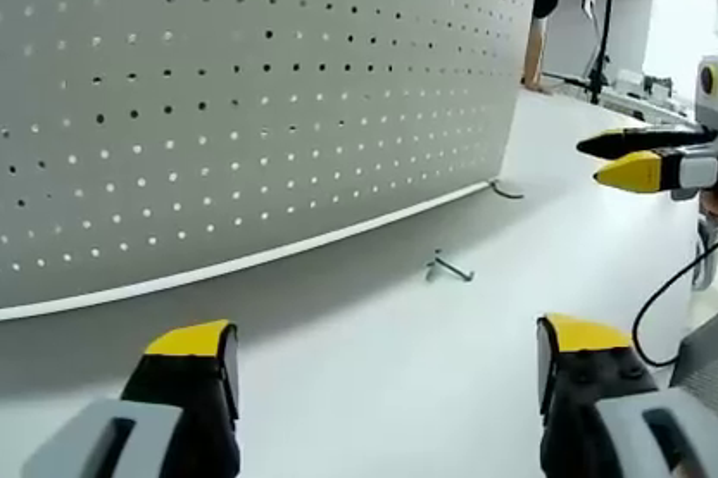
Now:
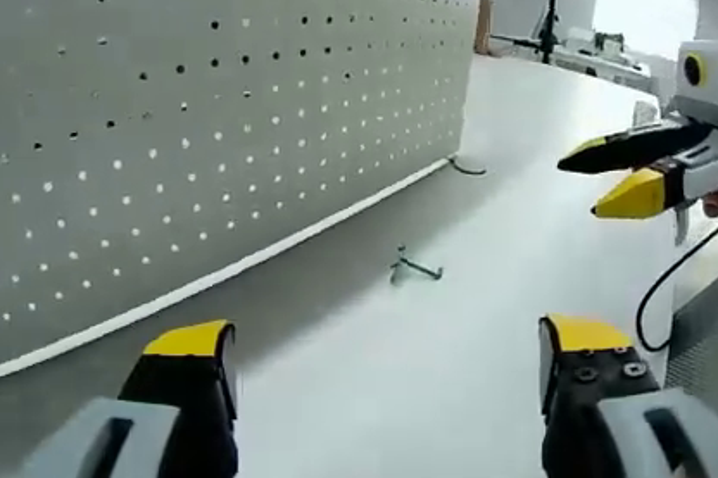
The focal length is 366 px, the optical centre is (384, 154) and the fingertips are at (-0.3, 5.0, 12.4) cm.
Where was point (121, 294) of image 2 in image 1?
[156, 261]
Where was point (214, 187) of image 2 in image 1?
[254, 178]
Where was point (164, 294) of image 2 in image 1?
[197, 268]
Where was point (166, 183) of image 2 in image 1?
[209, 168]
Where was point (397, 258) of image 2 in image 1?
[433, 259]
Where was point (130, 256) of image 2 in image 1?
[167, 228]
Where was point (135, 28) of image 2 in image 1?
[196, 29]
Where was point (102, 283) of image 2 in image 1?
[138, 249]
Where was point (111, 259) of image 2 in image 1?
[149, 228]
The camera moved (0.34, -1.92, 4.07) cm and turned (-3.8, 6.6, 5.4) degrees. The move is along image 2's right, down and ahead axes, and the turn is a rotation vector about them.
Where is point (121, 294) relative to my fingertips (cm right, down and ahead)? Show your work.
Match in image 1: (156, 261)
Lens distortion: too large to triangulate
Depth by eye ≈ 20.6 cm
Right of the camera ≈ -19.6 cm
Down from the camera ≈ 10.4 cm
Offset = (right, down, depth) − fingertips = (-19.6, 10.4, 20.6) − (-0.3, 5.0, 12.4) = (-19.3, 5.4, 8.2) cm
Is that point where the fingertips would close? no
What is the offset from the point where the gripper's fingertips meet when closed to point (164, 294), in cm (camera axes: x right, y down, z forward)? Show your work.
Match in image 1: (197, 268)
Lens distortion: too large to triangulate
Depth by eye ≈ 23.9 cm
Right of the camera ≈ -17.5 cm
Down from the camera ≈ 11.2 cm
Offset = (right, down, depth) − fingertips = (-17.5, 11.2, 23.9) − (-0.3, 5.0, 12.4) = (-17.2, 6.2, 11.5) cm
Is that point where the fingertips would close? no
